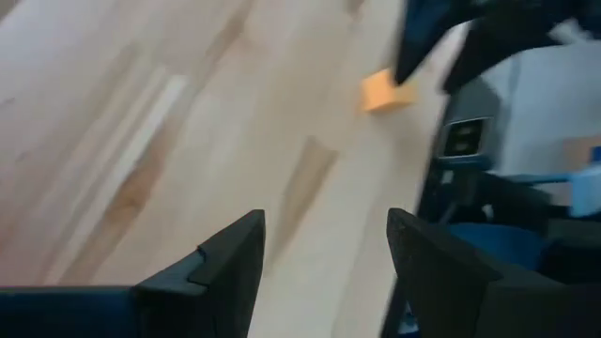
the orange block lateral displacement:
Right by 0.060 m.
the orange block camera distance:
0.255 m.
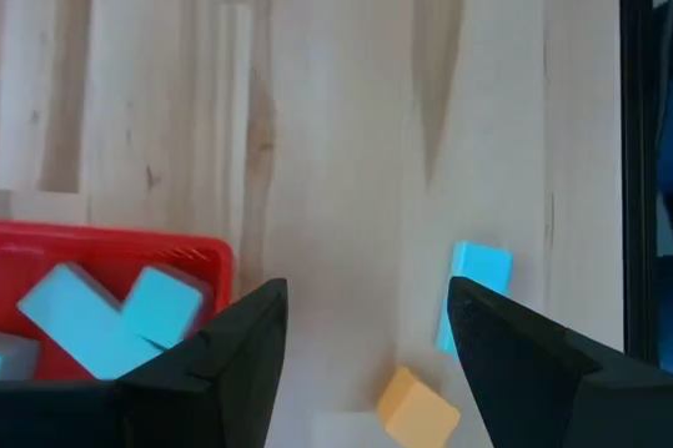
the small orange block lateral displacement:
Right by 0.030 m.
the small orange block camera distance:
0.199 m.
